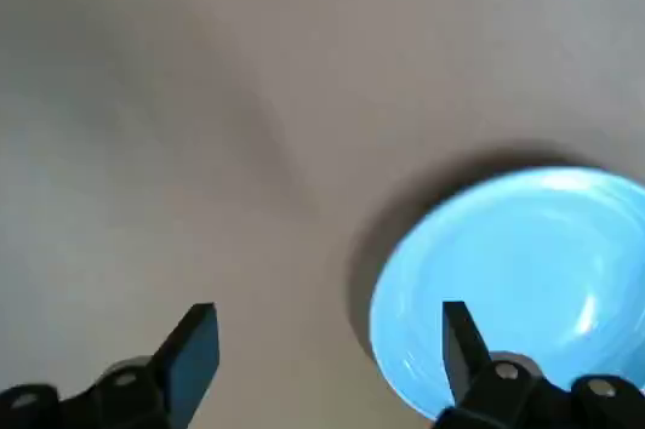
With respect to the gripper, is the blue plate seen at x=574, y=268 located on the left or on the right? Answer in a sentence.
To grasp the blue plate seen at x=574, y=268, the jaws have to slide right.
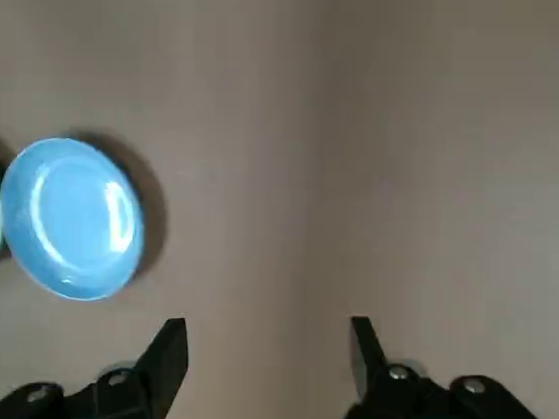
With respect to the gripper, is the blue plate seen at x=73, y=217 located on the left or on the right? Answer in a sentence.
To grasp the blue plate seen at x=73, y=217, the jaws have to slide left.
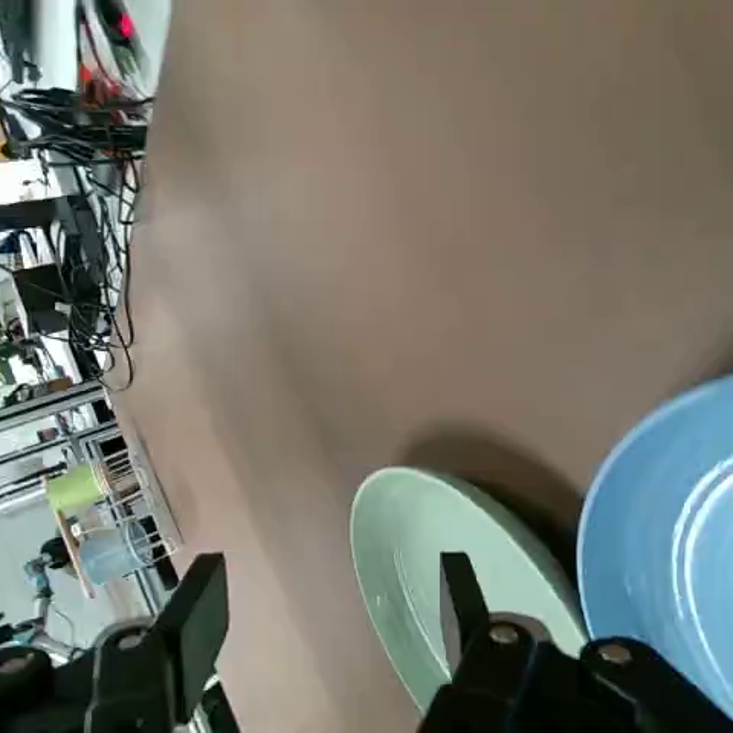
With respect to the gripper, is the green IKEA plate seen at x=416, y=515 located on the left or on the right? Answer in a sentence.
To grasp the green IKEA plate seen at x=416, y=515, the jaws have to slide right.
